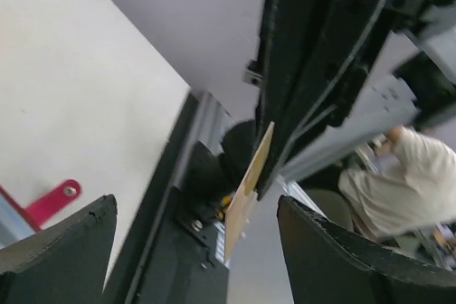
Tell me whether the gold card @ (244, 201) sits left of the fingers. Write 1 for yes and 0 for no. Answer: 0
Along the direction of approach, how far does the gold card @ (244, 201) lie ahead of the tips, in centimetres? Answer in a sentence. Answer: Along the gripper's pointing direction, the gold card @ (244, 201) lies ahead of the fingertips by 3.2 centimetres.
